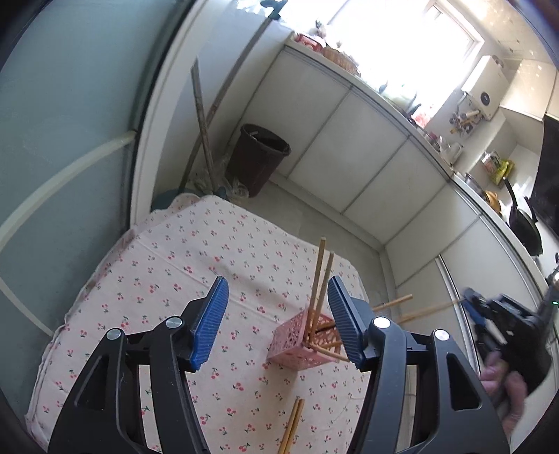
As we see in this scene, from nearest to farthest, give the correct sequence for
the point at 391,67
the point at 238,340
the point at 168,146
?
the point at 238,340, the point at 168,146, the point at 391,67

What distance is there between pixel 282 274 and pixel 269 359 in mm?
193

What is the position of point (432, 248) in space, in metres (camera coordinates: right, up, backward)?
(0.820, -0.110, -0.939)

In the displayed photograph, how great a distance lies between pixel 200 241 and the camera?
0.42 m

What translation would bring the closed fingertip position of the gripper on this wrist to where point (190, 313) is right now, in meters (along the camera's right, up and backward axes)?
(-0.038, -0.002, 0.048)

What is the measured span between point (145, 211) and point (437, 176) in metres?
1.41

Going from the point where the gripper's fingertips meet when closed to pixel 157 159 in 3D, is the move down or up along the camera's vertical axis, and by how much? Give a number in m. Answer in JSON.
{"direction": "up", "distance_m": 0.158}

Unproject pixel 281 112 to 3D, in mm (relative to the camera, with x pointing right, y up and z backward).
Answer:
(11, 604, -1011)

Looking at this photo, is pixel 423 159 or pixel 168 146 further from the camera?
pixel 423 159

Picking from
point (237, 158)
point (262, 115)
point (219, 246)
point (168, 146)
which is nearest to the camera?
point (219, 246)

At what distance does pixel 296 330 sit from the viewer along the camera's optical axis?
29.4 centimetres

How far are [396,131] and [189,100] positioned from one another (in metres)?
0.99

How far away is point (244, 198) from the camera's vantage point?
0.95 meters

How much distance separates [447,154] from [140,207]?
1843 mm

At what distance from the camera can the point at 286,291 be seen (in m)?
0.44

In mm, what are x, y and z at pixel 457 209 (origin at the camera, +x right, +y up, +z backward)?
(961, 100, -867)

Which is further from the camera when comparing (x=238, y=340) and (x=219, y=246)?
(x=219, y=246)

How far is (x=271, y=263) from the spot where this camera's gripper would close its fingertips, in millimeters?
342

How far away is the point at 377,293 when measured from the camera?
110.1 cm

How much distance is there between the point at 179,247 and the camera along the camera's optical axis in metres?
0.38

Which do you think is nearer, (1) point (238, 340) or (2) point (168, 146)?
(1) point (238, 340)

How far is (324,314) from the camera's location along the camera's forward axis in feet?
1.05

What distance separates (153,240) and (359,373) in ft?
1.68

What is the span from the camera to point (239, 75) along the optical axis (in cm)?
66.7

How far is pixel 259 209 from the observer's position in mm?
1064

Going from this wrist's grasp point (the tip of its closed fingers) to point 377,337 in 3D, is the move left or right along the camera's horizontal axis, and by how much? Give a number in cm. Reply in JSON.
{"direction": "right", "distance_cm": 3.7}

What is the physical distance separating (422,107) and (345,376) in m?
1.83
